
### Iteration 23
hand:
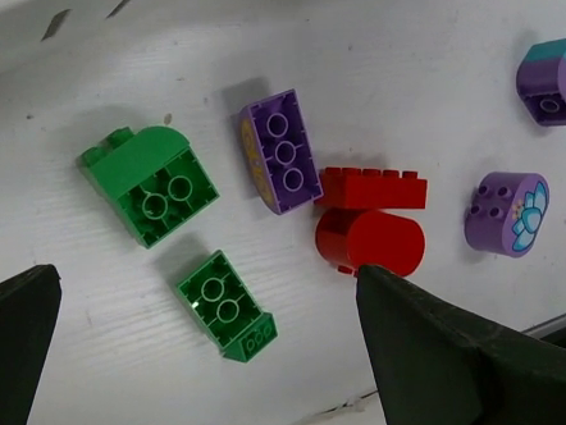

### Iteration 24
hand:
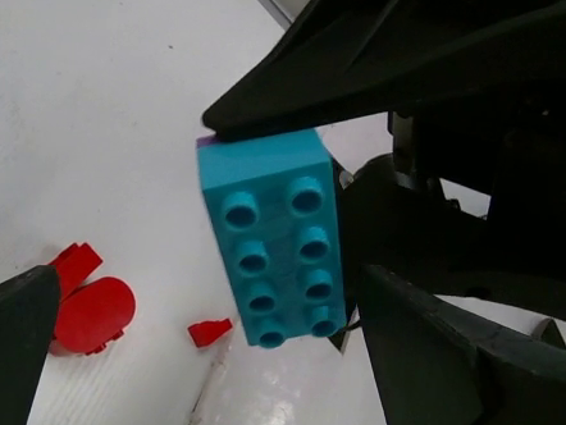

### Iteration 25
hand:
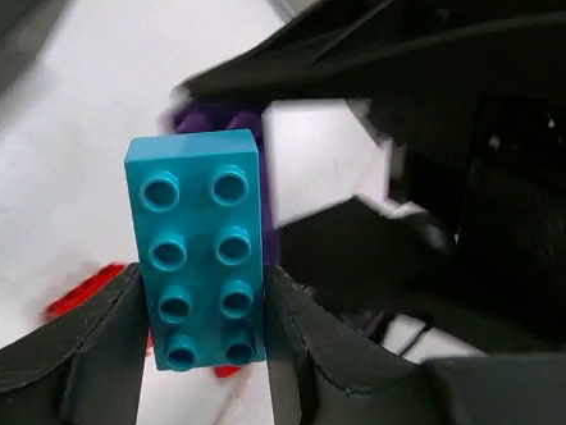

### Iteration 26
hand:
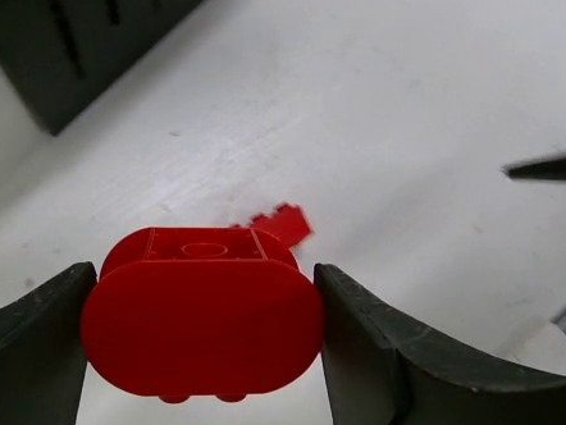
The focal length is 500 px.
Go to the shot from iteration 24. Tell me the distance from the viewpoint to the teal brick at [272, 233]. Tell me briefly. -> The teal brick at [272, 233] sits about 12.4 cm away.
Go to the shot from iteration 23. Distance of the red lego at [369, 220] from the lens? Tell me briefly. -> Looks like 29.8 cm.
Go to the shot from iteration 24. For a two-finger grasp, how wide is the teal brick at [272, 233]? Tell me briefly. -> Roughly 3.0 cm.
